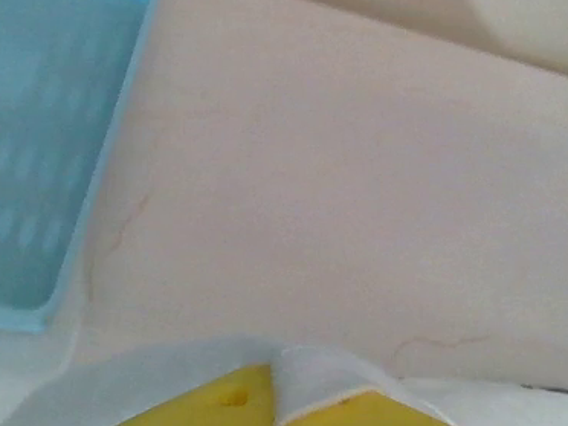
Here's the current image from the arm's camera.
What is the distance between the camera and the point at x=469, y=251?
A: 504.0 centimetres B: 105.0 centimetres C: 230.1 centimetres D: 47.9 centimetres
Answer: D
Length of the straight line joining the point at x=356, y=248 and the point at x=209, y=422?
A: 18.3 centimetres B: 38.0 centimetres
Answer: B
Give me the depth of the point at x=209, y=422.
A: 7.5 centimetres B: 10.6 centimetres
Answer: A
